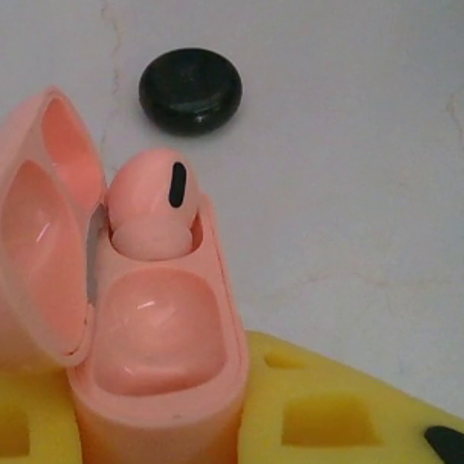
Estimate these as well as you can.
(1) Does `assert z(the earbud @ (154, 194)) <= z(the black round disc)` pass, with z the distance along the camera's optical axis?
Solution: yes
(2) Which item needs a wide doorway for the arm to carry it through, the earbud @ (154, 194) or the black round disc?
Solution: the black round disc
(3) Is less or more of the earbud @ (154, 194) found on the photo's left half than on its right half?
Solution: more
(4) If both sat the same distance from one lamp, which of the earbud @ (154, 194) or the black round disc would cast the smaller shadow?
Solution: the earbud
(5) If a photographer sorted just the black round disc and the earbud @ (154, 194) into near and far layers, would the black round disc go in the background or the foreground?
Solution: the background
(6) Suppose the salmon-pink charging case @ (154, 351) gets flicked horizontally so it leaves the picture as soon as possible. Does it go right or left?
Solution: left
